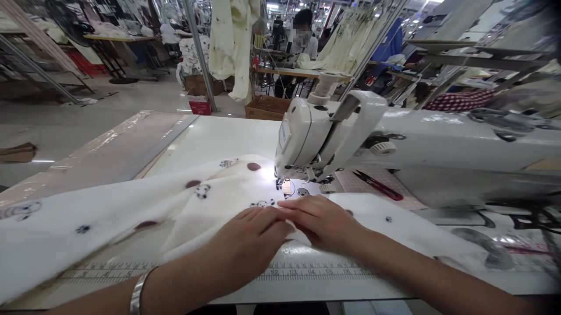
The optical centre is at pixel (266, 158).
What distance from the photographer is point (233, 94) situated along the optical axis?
84.7 cm

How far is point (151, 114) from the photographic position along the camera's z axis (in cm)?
46.1

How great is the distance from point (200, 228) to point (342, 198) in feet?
0.875

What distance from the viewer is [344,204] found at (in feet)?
0.893

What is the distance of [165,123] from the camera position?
1.396ft

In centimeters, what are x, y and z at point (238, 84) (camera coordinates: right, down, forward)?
(-16.6, -58.1, 81.3)

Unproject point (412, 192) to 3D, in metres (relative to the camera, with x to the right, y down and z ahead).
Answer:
(0.303, 0.094, 0.284)

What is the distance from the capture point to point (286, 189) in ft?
0.934

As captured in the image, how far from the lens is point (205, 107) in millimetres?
1739

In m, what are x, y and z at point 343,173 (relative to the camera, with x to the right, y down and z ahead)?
(0.180, 0.046, 0.321)

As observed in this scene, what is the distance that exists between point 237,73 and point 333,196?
940 millimetres

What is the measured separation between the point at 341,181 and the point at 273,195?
0.165m

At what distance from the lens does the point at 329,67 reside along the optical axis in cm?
159.4

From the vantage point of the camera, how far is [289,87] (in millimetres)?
1496

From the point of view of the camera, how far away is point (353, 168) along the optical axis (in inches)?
13.14
